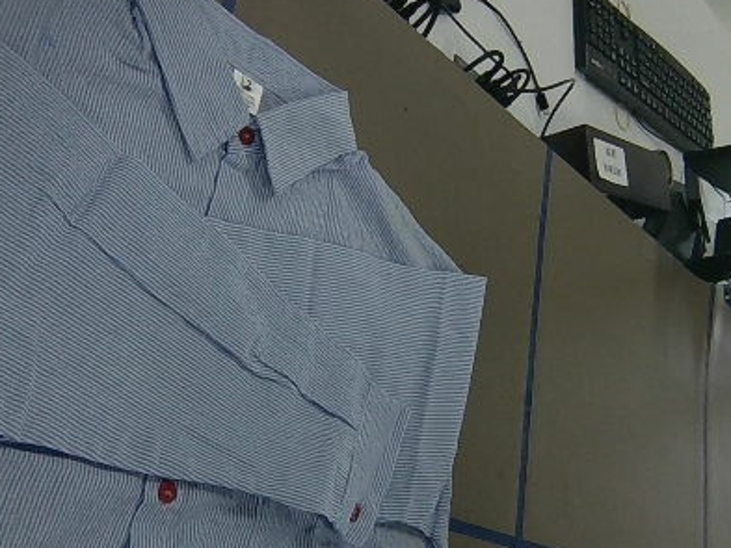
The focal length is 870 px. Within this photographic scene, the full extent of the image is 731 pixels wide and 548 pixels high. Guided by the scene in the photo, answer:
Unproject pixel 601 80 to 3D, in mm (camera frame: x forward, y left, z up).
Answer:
(1253, -337, 276)

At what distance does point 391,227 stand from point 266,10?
0.18 metres

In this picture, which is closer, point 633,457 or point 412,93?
point 412,93

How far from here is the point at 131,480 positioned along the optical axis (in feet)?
1.55

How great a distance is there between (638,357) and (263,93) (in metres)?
0.58

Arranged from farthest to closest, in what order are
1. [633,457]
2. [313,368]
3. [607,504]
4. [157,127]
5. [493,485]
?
[633,457] → [607,504] → [493,485] → [313,368] → [157,127]

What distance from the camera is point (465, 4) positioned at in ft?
3.35

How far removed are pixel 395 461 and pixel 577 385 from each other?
30.7cm

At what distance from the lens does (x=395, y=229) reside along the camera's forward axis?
68.4 centimetres

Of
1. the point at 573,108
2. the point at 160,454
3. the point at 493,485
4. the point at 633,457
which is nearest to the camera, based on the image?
the point at 160,454

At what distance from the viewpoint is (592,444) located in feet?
2.87

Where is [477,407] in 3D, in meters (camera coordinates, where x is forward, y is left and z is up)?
(0.738, -0.096, -0.115)

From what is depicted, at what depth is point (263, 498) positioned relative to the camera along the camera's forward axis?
542 mm

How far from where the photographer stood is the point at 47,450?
0.44m

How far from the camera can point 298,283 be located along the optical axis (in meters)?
0.60

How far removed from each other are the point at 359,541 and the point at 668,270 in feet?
2.16

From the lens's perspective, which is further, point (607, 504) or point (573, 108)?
point (573, 108)

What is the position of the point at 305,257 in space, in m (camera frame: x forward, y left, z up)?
(0.610, 0.042, 0.012)

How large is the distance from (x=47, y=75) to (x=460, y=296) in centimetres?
37.3

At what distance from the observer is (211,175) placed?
56.2cm

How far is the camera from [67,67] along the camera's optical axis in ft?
1.64

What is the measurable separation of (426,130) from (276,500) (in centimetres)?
36.1

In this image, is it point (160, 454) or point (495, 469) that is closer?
point (160, 454)
